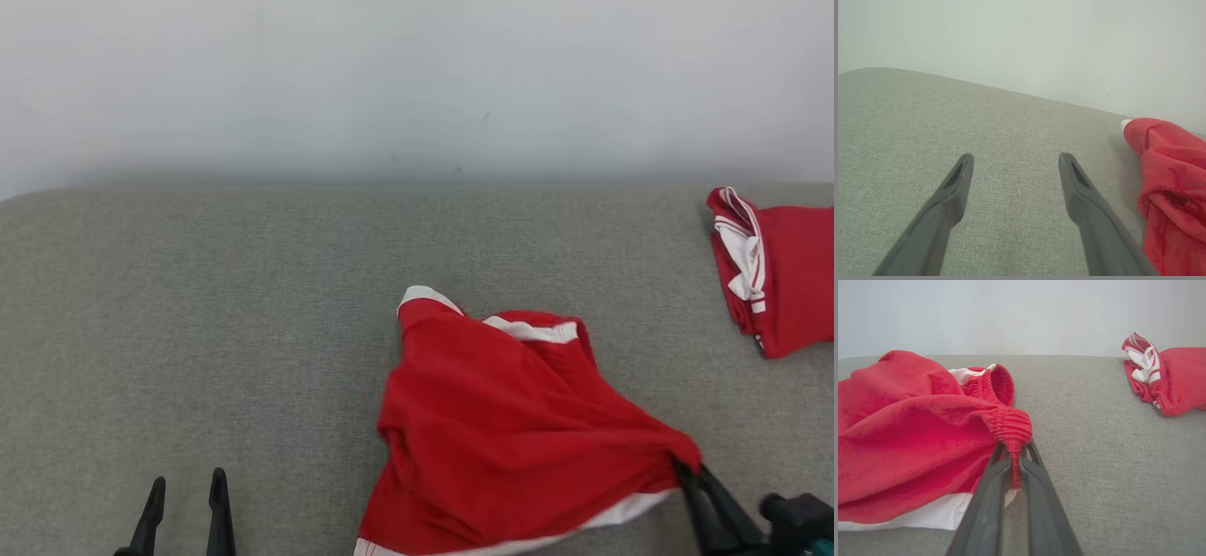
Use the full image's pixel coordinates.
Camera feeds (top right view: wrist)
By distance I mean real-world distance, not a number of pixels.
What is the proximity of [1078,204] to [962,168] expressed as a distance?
0.173 ft

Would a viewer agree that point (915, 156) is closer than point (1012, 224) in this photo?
No

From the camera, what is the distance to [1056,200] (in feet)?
0.694

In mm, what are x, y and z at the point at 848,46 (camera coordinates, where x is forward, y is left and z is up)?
(560, 474, 251)

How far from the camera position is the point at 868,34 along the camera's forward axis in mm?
547

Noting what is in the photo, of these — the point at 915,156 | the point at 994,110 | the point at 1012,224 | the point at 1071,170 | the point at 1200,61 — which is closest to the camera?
the point at 1071,170

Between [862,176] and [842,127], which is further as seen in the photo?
[842,127]

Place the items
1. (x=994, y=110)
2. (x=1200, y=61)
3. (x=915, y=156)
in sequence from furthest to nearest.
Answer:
(x=1200, y=61), (x=994, y=110), (x=915, y=156)

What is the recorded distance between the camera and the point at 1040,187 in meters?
0.221

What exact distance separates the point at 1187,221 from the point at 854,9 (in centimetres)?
77.1

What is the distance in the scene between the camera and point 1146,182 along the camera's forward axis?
0.719 ft

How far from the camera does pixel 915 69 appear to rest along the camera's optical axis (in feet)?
1.937

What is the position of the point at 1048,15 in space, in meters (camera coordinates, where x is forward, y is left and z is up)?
(0.533, -0.064, 0.296)

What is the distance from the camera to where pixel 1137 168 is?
28.6cm

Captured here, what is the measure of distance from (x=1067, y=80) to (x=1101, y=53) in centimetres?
10.6

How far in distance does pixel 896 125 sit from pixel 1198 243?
13.19 inches

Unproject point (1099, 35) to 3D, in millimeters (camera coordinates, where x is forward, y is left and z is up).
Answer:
(552, -194, 257)

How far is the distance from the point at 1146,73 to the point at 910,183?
637 mm

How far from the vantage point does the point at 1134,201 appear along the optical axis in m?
0.232

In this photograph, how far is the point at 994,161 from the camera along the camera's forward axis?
0.238 metres

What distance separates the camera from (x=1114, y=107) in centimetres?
64.1

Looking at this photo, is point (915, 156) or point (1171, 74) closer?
point (915, 156)

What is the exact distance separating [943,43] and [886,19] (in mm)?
153
